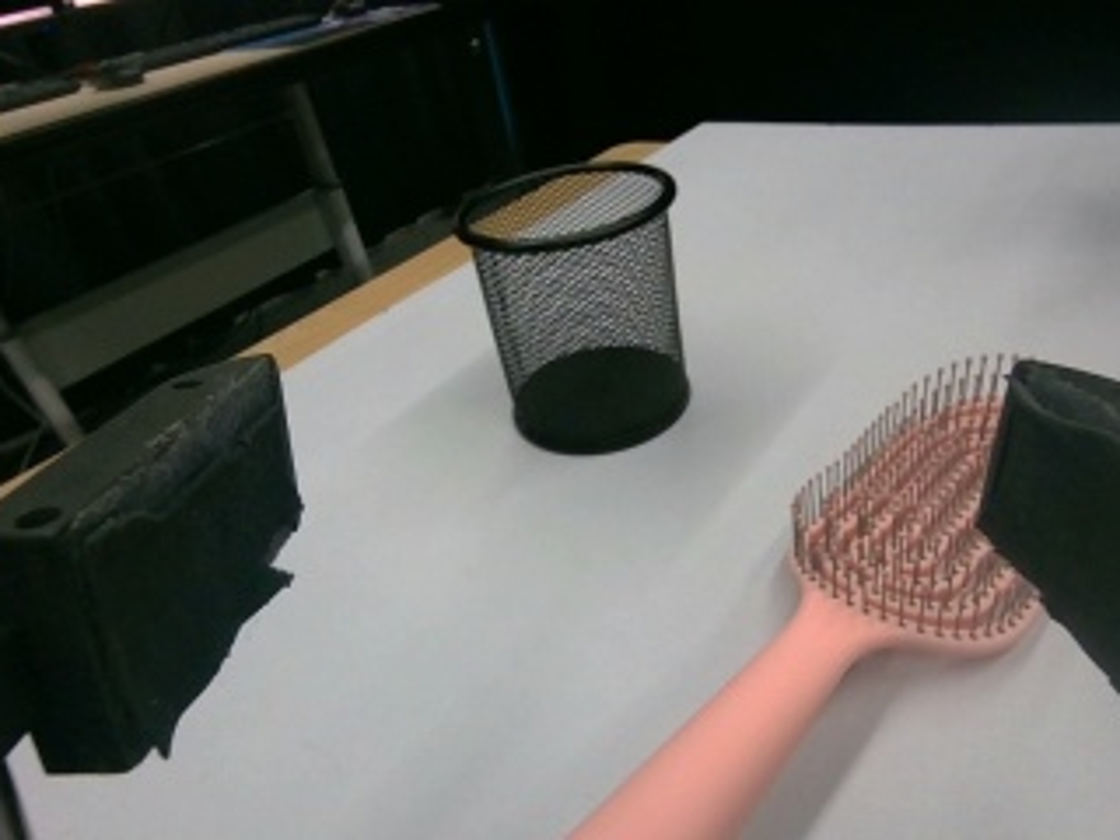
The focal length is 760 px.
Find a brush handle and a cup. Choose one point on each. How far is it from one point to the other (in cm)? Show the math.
Brush handle: pixel (687, 796), depth ≈ 17.2 cm
Cup: pixel (558, 257), depth ≈ 27.6 cm
Offset in the image plane ≈ 14.9 cm
Depth offset = 27.6 - 17.2 = 10.4 cm
Total distance = √(offset in the image plane² + depth offset²) = √(14.9² + 10.4²) = 18.2 cm
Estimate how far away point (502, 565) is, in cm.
28.3
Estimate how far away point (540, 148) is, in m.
1.60
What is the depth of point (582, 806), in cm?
20.2
